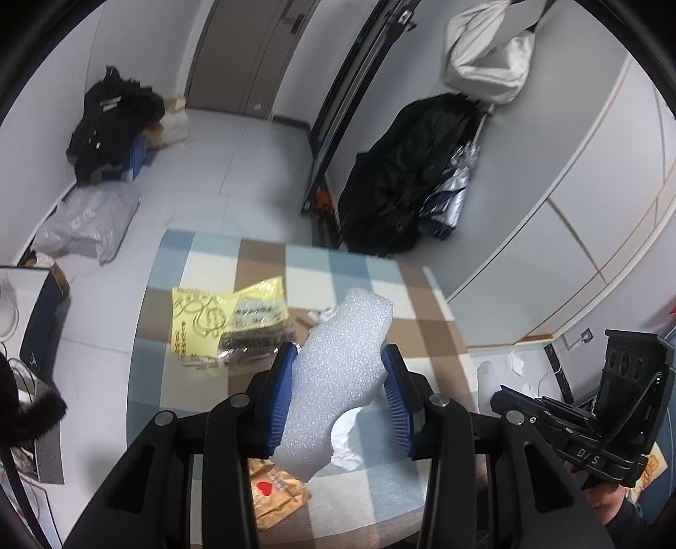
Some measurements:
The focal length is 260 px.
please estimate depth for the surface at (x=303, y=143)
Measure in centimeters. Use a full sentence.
The surface at (x=303, y=143) is at a depth of 175.0 centimeters.

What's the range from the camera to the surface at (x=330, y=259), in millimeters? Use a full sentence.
Measured from the camera, the surface at (x=330, y=259) is 363 millimeters away.

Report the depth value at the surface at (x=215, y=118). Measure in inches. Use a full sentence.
The camera sees the surface at (x=215, y=118) at a depth of 61.3 inches.

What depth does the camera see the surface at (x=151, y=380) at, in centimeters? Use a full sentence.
The estimated depth of the surface at (x=151, y=380) from the camera is 17.4 centimeters.

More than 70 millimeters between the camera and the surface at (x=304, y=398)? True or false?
True

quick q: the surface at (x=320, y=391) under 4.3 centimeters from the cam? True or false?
False

